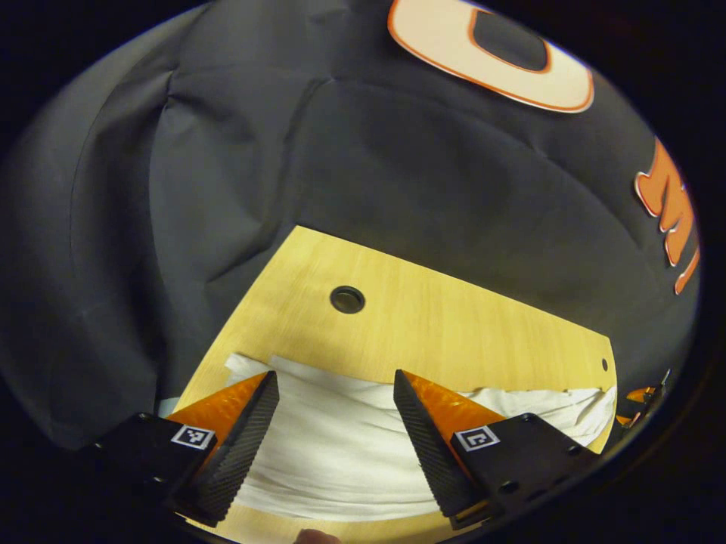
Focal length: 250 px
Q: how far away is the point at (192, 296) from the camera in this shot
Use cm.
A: around 36.8 cm
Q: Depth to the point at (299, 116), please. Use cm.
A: around 25.8 cm
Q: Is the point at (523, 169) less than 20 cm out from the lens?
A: no
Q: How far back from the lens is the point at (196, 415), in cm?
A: around 6.9 cm
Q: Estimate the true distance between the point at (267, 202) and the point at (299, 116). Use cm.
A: around 17.4 cm
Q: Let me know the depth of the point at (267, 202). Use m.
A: around 0.368 m
